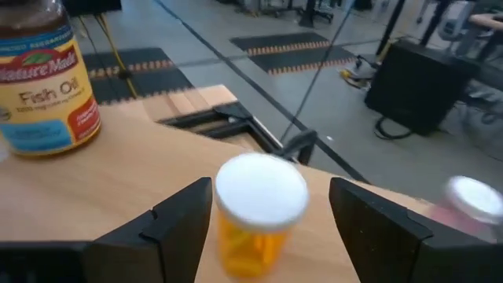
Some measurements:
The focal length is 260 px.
1. gripper to the orange vial at pixel 258,212 move?? left right up down fwd back
Measure in m.
0.007 metres left, 0.010 metres down, 0.006 metres back
